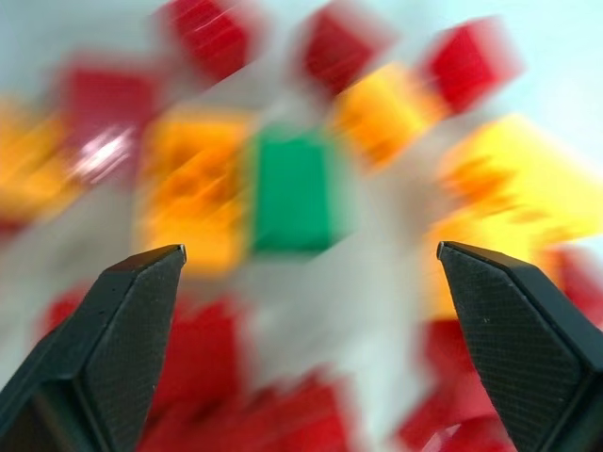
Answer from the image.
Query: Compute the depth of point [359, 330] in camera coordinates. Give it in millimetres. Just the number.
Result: 141
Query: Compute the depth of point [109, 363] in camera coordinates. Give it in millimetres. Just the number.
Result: 62
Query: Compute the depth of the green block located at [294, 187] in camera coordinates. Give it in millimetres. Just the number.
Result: 128
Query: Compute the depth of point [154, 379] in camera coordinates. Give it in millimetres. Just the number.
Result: 81
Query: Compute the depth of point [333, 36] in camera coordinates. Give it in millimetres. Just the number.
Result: 158
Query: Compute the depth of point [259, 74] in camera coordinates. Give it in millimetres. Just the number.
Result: 163
